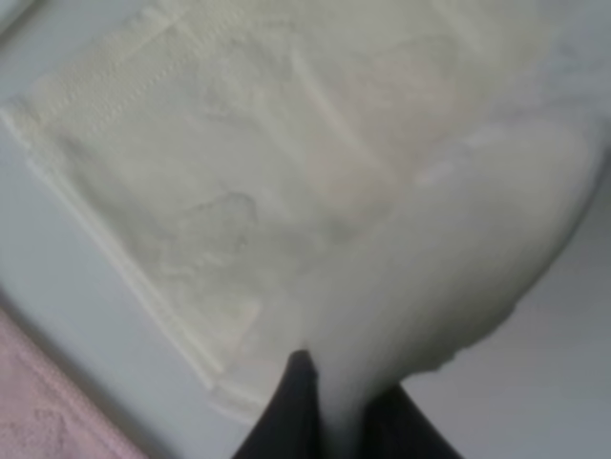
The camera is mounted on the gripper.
Q1. How far does point 162,78 lie from the point of view of this shot in centimetres?
A1. Approximately 21.9 centimeters.

Q2. Give the depth of point 74,173 relative to the camera. Give it in centimetres.
A2. Approximately 21.0 centimeters.

Q3. How far from point 263,256 is point 74,173 in centimetres?
A3. Approximately 7.4 centimeters.

Q4. Is point 183,229 in excess of 10 centimeters from the lens?
A4. Yes.

Q5. Point 202,166 from point 586,354, distance in centimetres?
A5. Approximately 15.3 centimeters.

Q6. Point 586,354 — depth in centimetres?
A6. Approximately 20.8 centimeters.

Q7. Tell me the distance from the camera to point 102,20. Give it in centimetres.
A7. Approximately 22.3 centimeters.

